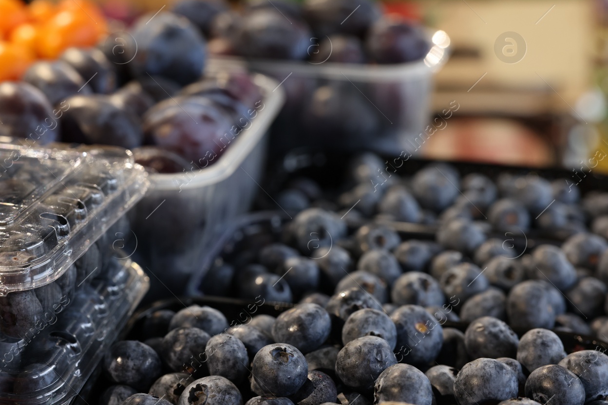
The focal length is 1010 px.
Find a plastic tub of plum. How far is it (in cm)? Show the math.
Location: (337, 69)
Opposite edges: (213, 27), (428, 100)
Span in pixels = √((428 - 213)² + (100 - 27)²) = 227 px
True span ≈ 13.9 cm
Depth = focal length × true span / span in pixels = 1010 × 13.9 / 227 = 61.8 cm
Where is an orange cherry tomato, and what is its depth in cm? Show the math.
Location: (66, 33)
Opposite edges: (37, 44), (93, 23)
Span in pixels = √((93 - 37)² + (44 - 23)²) = 60 px
True span ≈ 3.6 cm
Depth = focal length × true span / span in pixels = 1010 × 3.6 / 60 = 60.6 cm
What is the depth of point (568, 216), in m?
0.54
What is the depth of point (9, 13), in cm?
61.3
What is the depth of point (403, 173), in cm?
59.1
